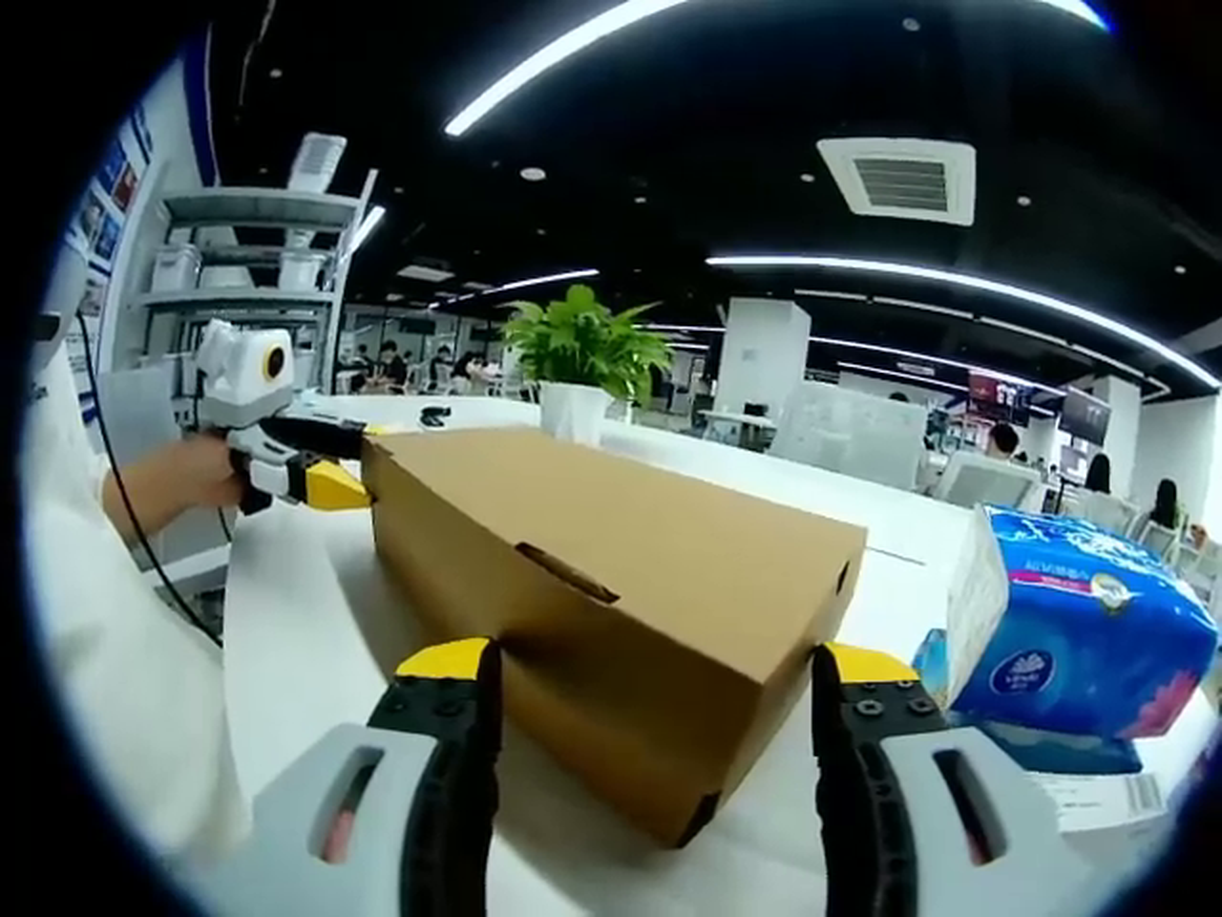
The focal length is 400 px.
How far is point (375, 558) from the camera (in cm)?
25.0
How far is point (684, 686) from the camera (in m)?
0.080
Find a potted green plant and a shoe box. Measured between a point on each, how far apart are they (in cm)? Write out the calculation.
Potted green plant: at (583, 373), depth ≈ 78.9 cm
Shoe box: at (631, 602), depth ≈ 9.3 cm
Difference in the image plane ≈ 24.8 cm
Depth difference = 78.9 − 9.3 = 69.6 cm
Distance = √(difference in the image plane² + depth difference²) = √(24.8² + 69.6²) = 73.9 cm
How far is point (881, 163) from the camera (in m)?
1.523
